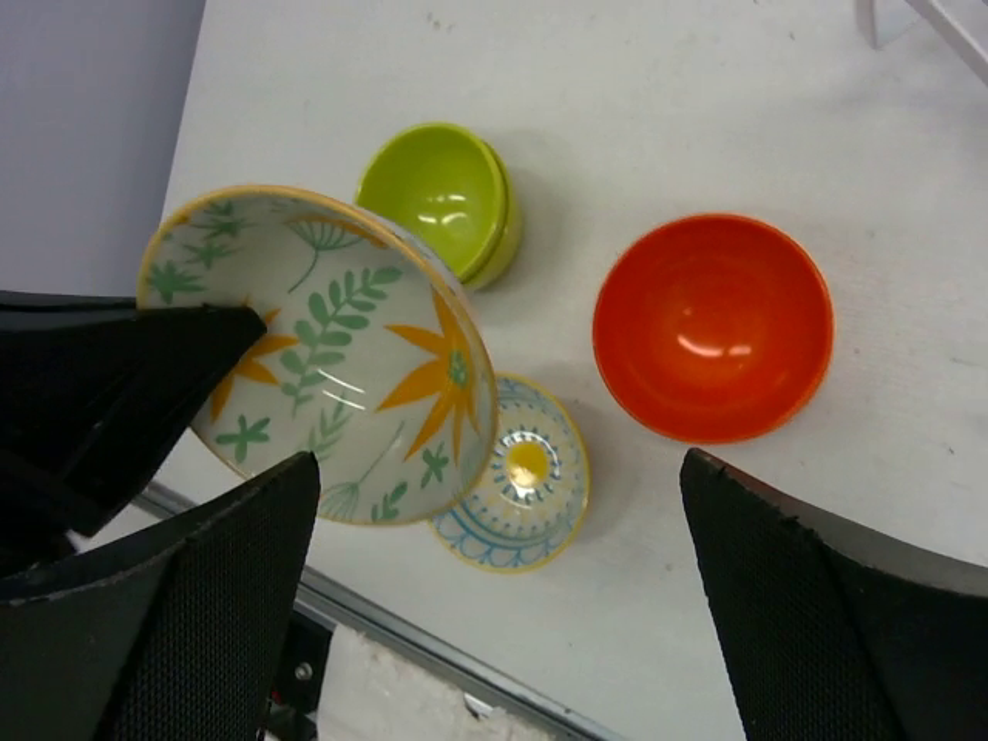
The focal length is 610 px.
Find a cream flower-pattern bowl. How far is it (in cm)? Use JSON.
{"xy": [368, 374], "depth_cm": 23.2}
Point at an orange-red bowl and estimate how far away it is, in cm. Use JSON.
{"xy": [715, 315], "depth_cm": 32.8}
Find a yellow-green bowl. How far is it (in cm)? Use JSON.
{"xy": [434, 181], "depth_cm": 44.4}
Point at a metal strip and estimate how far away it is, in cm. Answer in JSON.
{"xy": [324, 601], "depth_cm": 49.7}
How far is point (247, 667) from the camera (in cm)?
10.7
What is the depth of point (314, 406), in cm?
23.4
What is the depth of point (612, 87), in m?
0.405
